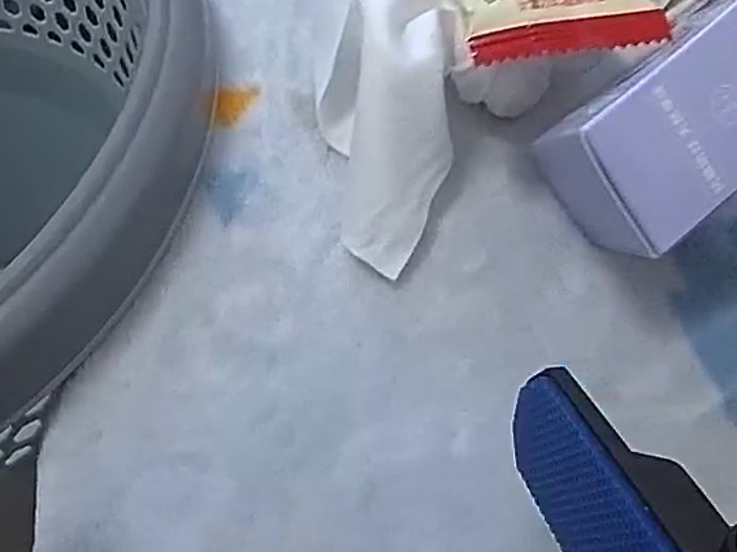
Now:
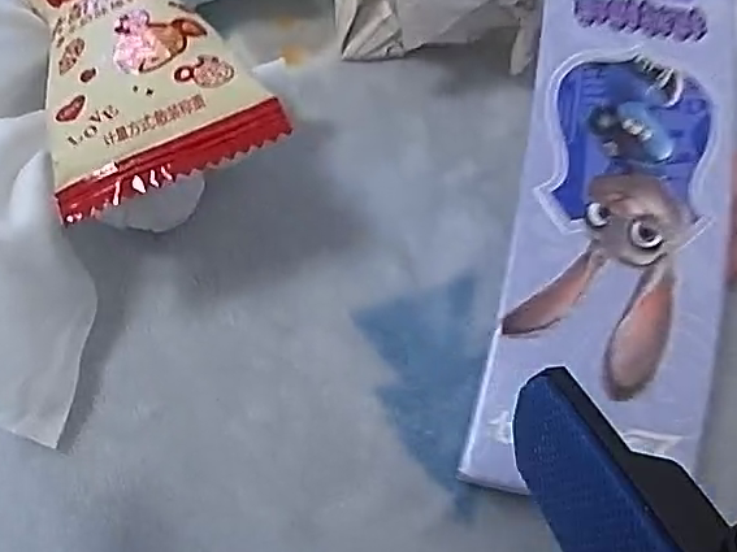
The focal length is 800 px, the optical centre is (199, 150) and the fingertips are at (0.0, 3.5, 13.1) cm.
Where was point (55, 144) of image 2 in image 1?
[464, 0]
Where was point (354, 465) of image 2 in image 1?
[647, 351]
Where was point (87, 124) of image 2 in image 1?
out of view
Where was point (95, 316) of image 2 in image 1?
[449, 169]
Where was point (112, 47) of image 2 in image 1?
out of view
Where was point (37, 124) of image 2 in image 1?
out of view
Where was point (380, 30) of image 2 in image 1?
[698, 4]
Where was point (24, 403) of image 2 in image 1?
[374, 231]
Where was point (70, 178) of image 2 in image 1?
[486, 27]
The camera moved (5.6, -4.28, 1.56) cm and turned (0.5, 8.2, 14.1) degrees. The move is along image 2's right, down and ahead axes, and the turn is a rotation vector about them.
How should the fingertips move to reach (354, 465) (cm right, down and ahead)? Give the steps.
Match in image 1: (647, 351)
Lens distortion: large, but it has little effect on this depth
With the camera's turn undone = (647, 351) rotated by (-0.5, -8.2, -14.1) degrees = (541, 250)
Disparity in y = 250 − 465 = -215 px
Pixels from centre = 250 − 150 = 100 px
Depth = (focal length × move down − pixels from centre × move ahead) / disparity = (800 × (-4.28) − 100 × 1.56) / (-215) = (-3424 − 156) / (-215) = -3580 / (-215) = 16.7 cm
Right of the camera ≈ 3.5 cm
Down from the camera ≈ 7.1 cm
From the fingertips = (right, down, depth) − fingertips = (3.5, 7.1, 16.7) − (0.0, 3.5, 13.1) = (3.5, 3.6, 3.6) cm
Between the fingers? no
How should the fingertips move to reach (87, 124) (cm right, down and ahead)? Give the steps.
Match in image 1: out of view, so can't triangulate
Depth ≈ 16.5 cm
Right of the camera = (x − centre x) × depth / focal length = (87 − 199) × 16.5 / 800 = -2.3 cm
Down from the camera = (y − centre y) × depth / focal length = (124 − 150) × 16.5 / 800 = -0.5 cm
From the fingertips = (right, down, depth) − fingertips = (-2.3, -0.5, 16.5) − (0.0, 3.5, 13.1) = (-2.3, -4.0, 3.4) cm
Between the fingers? no
